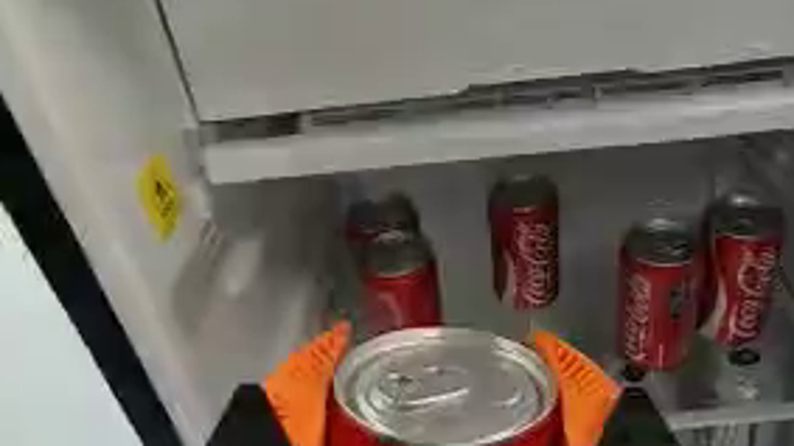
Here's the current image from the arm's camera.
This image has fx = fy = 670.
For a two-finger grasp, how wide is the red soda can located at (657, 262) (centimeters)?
roughly 5.3 cm
